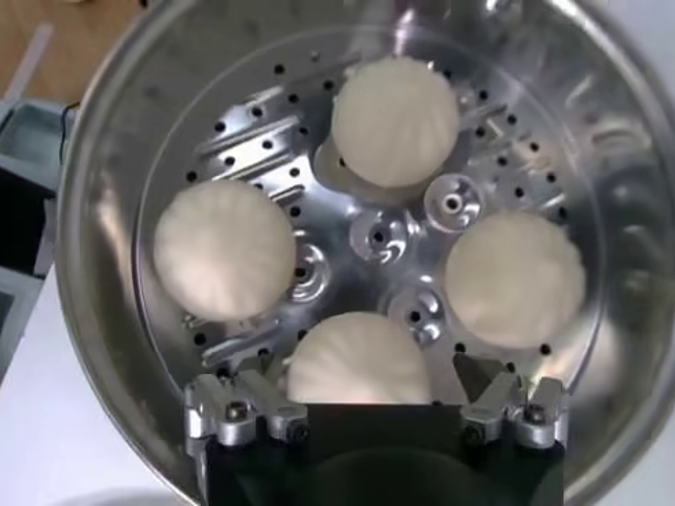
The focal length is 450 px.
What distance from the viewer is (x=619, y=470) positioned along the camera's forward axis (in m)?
0.180

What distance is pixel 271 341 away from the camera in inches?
10.23

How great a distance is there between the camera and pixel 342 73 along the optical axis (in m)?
0.293

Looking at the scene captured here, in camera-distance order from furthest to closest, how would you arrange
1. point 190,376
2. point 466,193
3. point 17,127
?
point 17,127 → point 466,193 → point 190,376

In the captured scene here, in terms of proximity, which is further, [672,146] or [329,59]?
[329,59]

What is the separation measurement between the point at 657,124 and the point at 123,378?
27.1 centimetres

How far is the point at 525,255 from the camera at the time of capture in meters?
0.229

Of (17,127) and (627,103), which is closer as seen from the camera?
(627,103)

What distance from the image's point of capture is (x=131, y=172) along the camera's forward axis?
24.6cm

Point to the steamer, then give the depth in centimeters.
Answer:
[96, 179], 21.5 centimeters

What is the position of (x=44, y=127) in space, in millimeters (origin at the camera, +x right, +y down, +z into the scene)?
(-663, -285, 1030)

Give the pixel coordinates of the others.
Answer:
(396, 118)

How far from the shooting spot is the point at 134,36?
214 millimetres

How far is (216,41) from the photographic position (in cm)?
26.0

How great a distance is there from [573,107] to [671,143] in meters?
0.070

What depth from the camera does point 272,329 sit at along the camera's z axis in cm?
26.1

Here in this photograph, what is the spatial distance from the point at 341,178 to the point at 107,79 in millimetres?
134

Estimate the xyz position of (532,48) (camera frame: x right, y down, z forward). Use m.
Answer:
(0.117, -0.122, 0.265)
